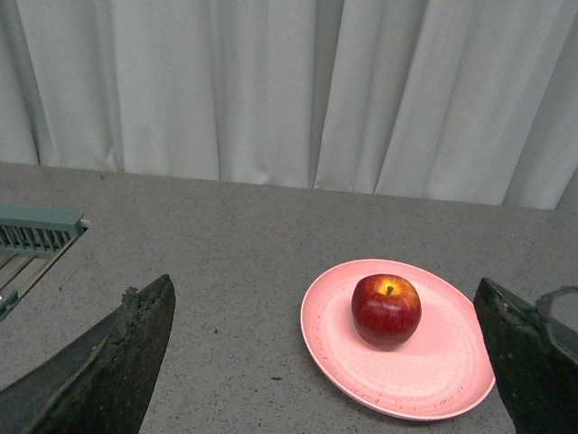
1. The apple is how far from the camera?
0.386 m.
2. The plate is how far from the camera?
0.394 m.
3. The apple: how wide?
0.073 m.
